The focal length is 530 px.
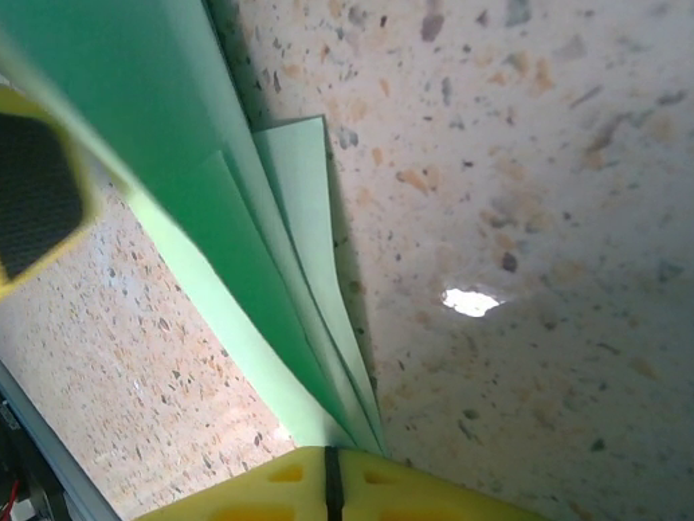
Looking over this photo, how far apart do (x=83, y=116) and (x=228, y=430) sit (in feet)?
0.26

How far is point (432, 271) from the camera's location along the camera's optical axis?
0.07 metres

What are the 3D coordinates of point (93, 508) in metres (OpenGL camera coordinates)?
(-0.142, -0.139, -0.282)

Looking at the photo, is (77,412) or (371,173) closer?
(371,173)

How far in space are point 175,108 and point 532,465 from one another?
0.07 m

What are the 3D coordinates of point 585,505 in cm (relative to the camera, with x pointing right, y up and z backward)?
(2.8, -2.8, -6.0)

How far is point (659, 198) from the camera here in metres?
0.05

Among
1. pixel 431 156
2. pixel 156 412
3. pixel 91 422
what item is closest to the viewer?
pixel 431 156

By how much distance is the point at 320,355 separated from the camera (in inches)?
3.34

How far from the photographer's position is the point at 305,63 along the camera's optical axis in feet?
0.24

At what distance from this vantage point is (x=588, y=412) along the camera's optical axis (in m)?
0.06

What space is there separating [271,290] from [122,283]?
0.08 metres

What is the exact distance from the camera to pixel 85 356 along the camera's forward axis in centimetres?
19.7

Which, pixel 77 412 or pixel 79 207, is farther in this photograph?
pixel 77 412

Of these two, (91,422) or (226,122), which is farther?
(91,422)

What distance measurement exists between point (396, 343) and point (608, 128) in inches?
1.55

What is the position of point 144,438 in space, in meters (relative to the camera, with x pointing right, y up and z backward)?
(-0.069, -0.060, -0.173)

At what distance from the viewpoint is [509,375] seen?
2.48 inches

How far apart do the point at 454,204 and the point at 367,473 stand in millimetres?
43

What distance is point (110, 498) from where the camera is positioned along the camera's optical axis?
23.6cm

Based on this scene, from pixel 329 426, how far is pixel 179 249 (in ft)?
0.15

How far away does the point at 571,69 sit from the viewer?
4.9cm

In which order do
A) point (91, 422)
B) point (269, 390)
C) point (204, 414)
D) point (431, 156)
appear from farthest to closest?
point (91, 422), point (204, 414), point (269, 390), point (431, 156)
